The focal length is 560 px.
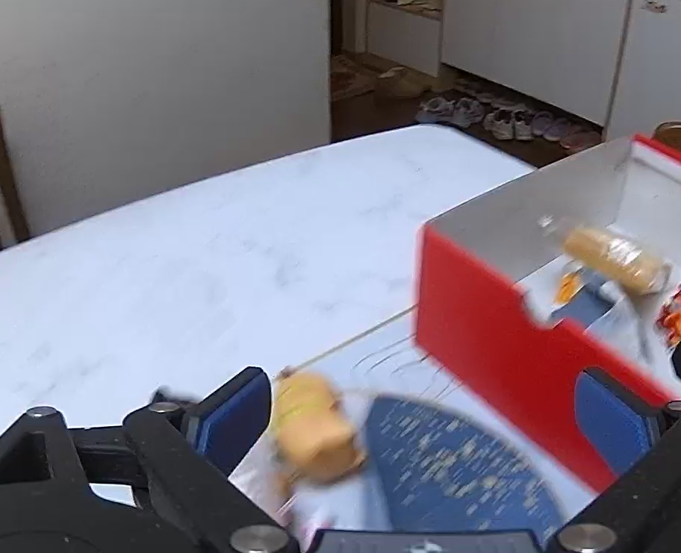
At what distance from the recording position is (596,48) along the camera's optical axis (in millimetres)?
1926

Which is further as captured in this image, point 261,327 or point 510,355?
point 261,327

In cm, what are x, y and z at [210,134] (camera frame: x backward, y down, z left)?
(-133.1, -34.4, 32.7)

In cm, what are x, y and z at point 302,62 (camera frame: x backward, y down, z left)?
(-137.6, -55.0, 11.1)

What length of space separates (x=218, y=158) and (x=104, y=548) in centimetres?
139.0

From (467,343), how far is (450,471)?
3.36 inches

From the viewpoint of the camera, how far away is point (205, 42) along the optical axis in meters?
1.193

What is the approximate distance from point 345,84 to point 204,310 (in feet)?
8.683

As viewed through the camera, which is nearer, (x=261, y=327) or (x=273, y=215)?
(x=261, y=327)

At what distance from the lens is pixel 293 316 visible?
0.452 m

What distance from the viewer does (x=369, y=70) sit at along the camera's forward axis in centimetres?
297.8

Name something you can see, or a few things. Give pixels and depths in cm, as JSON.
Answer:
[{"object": "tabletop", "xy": [132, 267], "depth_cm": 50.4}]

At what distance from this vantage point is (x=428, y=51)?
9.022 ft

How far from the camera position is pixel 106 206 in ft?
4.087

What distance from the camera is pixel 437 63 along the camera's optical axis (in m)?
2.734

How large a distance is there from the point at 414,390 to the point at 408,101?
255.9 cm

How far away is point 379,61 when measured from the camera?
3.058m

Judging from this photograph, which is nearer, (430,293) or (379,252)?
(430,293)
